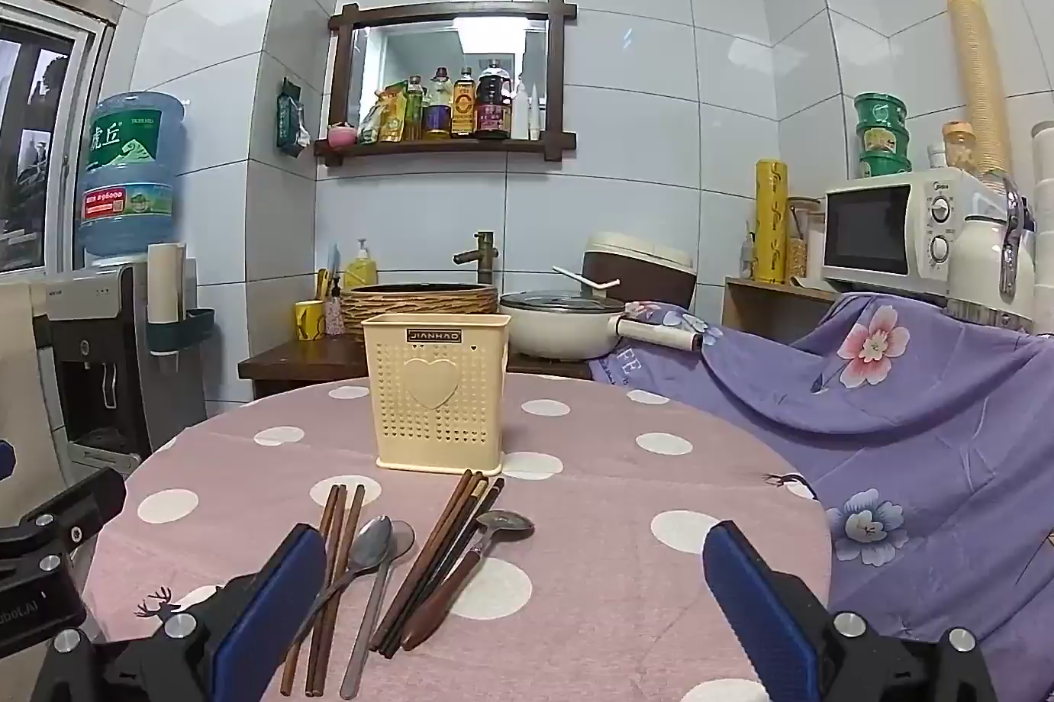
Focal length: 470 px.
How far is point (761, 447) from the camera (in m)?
0.545
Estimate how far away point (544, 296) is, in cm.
109.2
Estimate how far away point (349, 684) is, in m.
0.209
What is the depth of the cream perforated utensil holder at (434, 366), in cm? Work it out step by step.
Real size ≈ 13.3 cm
Edge pixels: (371, 392), (502, 394)
Apparent size = √((502 - 371)² + (394 - 392)²) = 131 px
Distance from the camera = focal length · real size / apparent size = 470 · 13.3 / 131 = 47.7 cm
